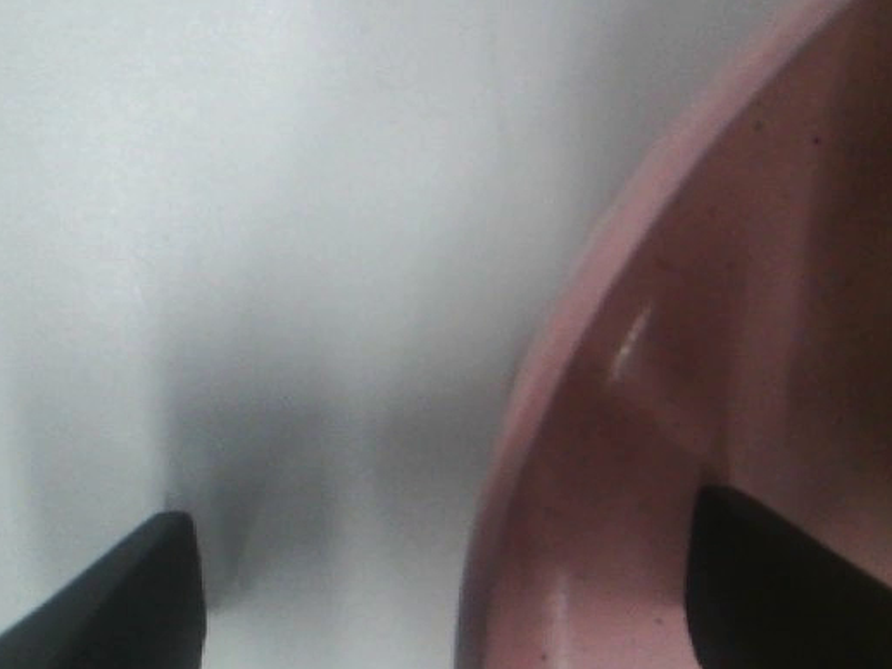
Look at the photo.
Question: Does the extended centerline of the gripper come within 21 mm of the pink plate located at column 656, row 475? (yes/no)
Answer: no

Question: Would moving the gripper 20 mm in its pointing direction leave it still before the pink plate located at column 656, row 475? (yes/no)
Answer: no

